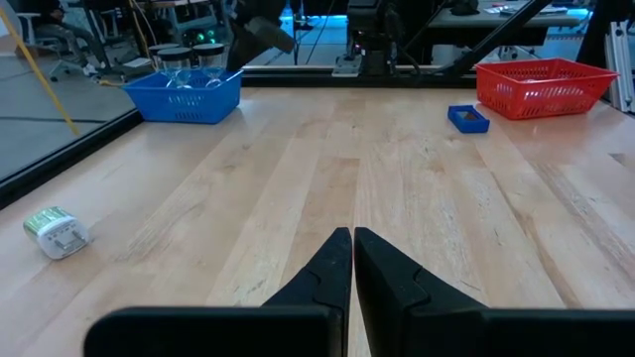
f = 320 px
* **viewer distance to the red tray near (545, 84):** 42 centimetres
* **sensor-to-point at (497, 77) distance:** 45 centimetres
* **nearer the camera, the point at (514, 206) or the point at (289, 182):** the point at (514, 206)
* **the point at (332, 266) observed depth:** 8 centimetres
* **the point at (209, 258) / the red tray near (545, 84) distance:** 46 centimetres
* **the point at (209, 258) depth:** 25 centimetres
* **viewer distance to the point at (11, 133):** 261 centimetres
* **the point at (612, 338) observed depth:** 3 centimetres
